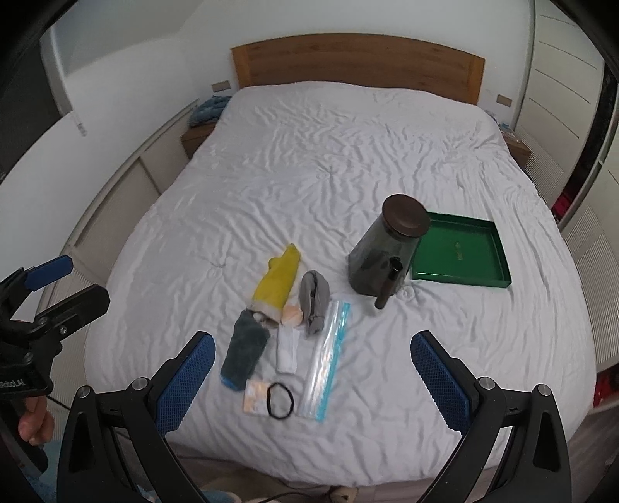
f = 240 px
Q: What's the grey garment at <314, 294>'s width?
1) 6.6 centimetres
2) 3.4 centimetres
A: 1)
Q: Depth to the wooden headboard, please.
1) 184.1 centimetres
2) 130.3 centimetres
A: 2)
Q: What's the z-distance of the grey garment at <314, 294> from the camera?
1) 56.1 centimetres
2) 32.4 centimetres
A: 1)
